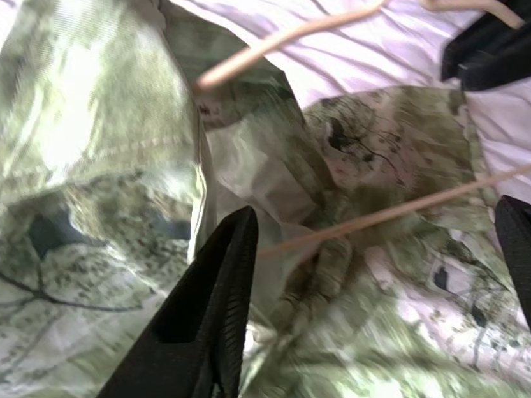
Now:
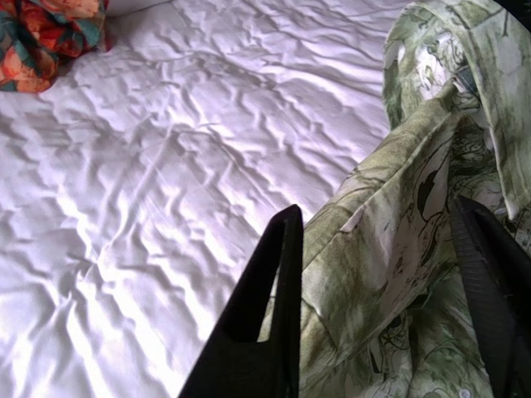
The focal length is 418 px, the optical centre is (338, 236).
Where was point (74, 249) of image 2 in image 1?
out of view
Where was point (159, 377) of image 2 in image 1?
out of view
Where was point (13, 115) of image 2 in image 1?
out of view
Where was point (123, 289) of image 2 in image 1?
out of view
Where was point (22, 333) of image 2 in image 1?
out of view
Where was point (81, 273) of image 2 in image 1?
out of view
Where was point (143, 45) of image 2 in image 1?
out of view
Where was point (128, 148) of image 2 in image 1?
out of view
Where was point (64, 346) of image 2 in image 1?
out of view
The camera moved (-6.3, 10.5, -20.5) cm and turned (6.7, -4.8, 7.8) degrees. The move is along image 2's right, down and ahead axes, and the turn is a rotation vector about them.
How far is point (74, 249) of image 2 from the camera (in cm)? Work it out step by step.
Match in image 1: out of view, so can't triangulate
Estimated depth ≈ 55.1 cm
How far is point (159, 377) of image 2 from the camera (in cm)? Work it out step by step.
Match in image 1: out of view, so can't triangulate
Estimated depth ≈ 46.1 cm
